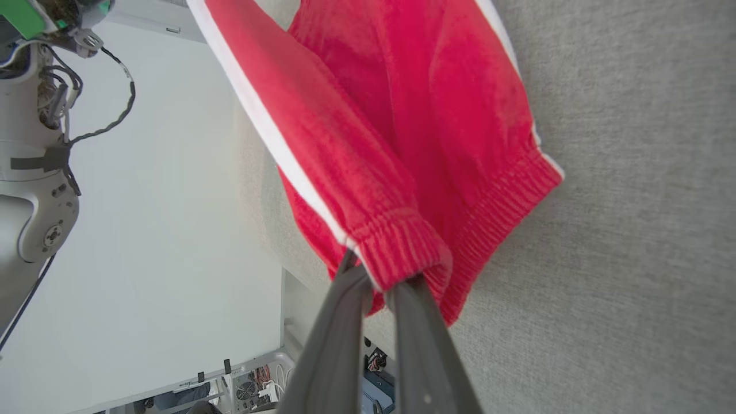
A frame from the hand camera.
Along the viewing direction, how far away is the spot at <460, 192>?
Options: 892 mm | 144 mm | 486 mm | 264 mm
144 mm
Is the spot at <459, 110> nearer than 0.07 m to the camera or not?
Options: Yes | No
No
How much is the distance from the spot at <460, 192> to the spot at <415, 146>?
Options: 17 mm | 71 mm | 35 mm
35 mm
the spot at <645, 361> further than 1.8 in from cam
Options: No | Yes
Yes
